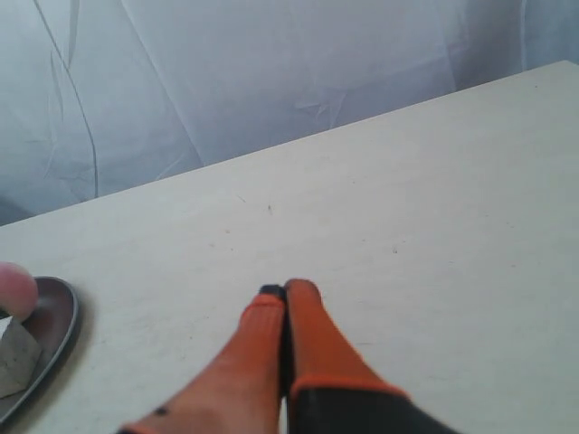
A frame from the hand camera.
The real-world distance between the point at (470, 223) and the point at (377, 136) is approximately 23.9 cm.
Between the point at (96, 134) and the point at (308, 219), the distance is 52.7 cm.
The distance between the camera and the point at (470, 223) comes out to 41.6 cm.
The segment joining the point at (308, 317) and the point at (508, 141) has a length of 49.2 cm.
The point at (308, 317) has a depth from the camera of 9.6 cm.
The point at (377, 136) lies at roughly 62.3 cm from the camera.
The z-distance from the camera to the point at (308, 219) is 50.5 cm.
